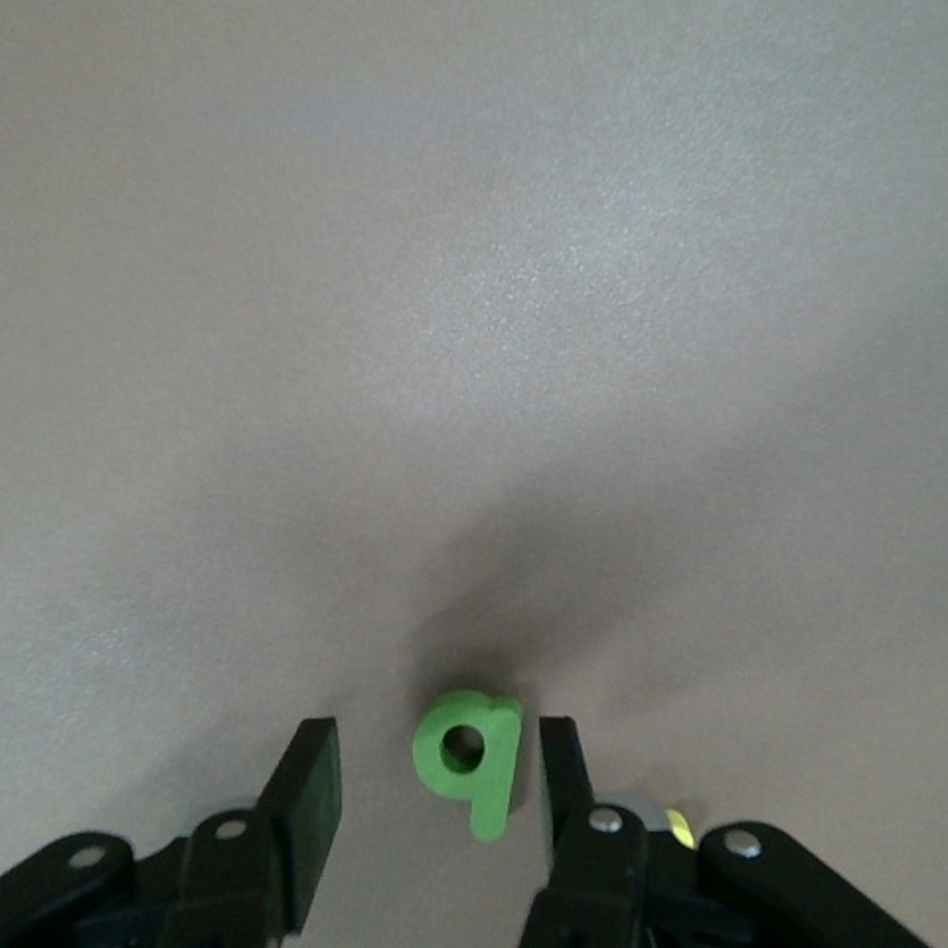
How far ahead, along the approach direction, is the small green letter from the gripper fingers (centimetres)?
2.0 centimetres
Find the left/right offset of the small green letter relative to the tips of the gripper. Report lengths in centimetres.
right 0.6 centimetres
